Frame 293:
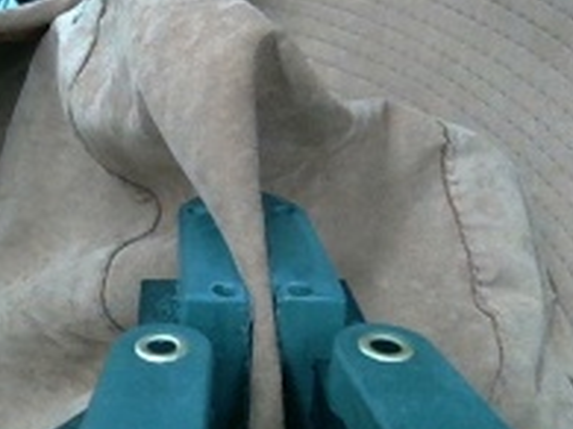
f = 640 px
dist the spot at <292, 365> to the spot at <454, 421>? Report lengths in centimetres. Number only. 2.5
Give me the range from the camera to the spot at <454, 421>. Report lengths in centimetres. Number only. 6.4
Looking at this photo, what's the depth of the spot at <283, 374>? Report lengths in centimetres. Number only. 8.5
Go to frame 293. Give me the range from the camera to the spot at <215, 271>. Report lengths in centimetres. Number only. 8.9
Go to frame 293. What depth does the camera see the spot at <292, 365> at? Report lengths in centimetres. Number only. 8.5
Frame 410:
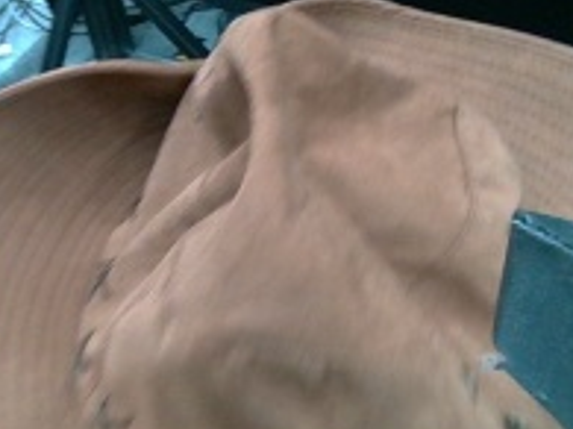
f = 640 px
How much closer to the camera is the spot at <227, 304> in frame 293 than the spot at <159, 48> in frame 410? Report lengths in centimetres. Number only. 153.3
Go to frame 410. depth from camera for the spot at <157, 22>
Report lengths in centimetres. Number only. 145.5
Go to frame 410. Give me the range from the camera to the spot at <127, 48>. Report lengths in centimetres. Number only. 158.2
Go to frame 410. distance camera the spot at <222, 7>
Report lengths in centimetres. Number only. 158.0
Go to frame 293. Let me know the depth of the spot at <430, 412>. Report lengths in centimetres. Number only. 6.5
